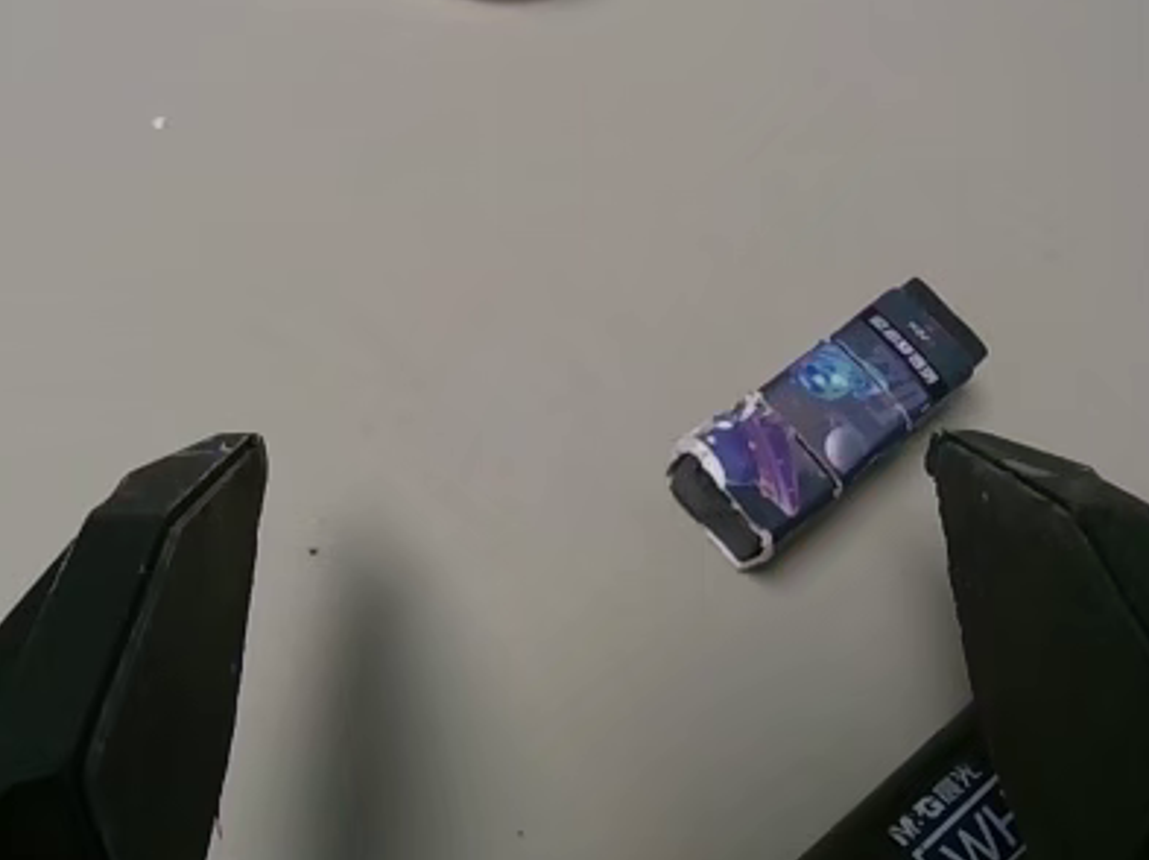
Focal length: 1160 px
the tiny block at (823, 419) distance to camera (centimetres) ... 15
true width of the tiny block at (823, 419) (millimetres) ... 16
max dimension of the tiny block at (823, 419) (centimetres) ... 4
